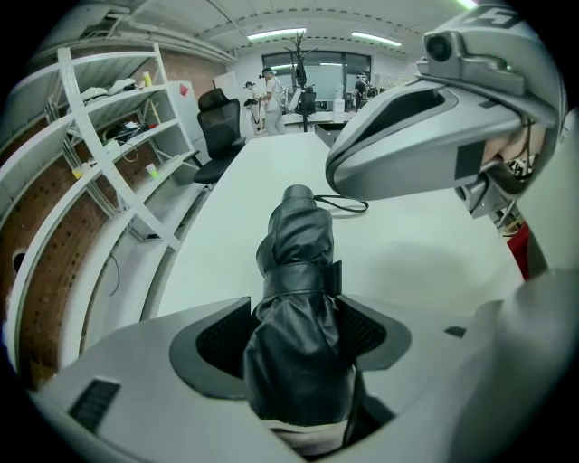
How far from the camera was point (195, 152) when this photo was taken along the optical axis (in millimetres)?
1101

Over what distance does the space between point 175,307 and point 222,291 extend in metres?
0.069

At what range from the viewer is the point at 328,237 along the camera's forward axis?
0.109 metres

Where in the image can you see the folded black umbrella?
(296, 298)

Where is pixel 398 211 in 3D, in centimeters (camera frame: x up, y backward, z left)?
(2.8, -17.4, -16.0)

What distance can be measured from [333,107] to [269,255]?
5.480 m

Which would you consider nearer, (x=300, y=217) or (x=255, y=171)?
(x=300, y=217)

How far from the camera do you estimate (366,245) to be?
14.6 centimetres

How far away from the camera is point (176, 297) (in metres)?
0.127

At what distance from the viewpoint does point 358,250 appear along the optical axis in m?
0.143

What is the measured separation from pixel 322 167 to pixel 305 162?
0.047 m

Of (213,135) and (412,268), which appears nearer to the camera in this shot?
(412,268)

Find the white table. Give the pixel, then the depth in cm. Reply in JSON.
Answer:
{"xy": [407, 262], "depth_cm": 12.5}

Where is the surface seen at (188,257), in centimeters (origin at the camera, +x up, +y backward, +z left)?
(-3.8, -16.1, 14.2)

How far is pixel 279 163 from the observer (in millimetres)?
301

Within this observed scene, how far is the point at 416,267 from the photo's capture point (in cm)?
11.9

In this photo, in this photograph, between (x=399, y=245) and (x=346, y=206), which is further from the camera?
(x=346, y=206)

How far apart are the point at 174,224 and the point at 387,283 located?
163.2 centimetres

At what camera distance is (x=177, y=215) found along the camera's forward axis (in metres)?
1.204
